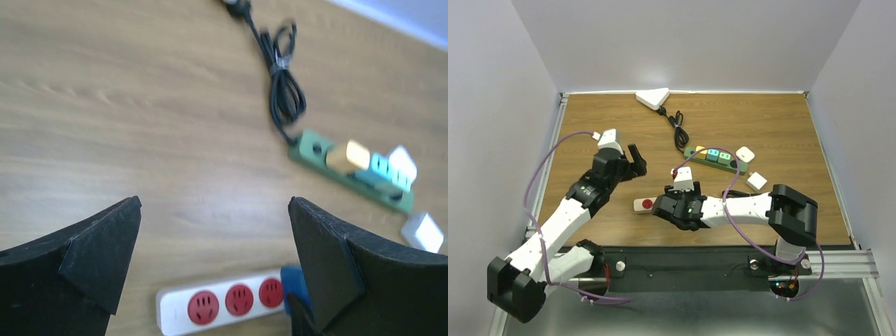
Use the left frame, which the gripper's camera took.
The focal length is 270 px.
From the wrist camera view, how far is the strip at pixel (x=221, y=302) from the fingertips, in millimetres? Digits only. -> 211
